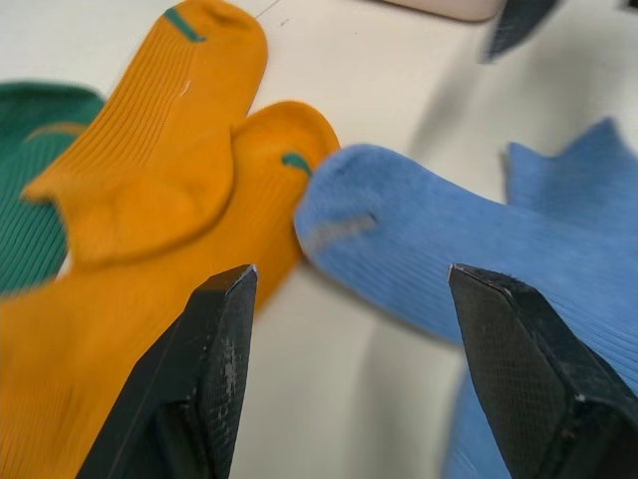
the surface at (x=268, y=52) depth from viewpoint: 26.4 cm
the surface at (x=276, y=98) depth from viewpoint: 23.3 cm
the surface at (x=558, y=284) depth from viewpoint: 15.0 cm
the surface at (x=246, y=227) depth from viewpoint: 16.8 cm
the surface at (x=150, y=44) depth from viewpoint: 24.6 cm
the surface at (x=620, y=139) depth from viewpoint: 19.7 cm
